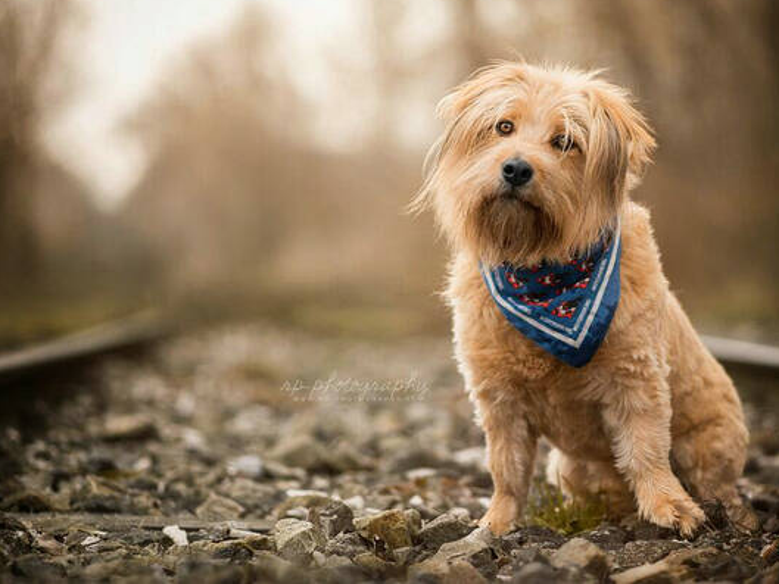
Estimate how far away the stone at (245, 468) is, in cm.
469.9
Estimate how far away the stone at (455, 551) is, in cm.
282.8
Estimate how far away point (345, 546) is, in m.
2.928
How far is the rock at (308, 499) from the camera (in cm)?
386.9
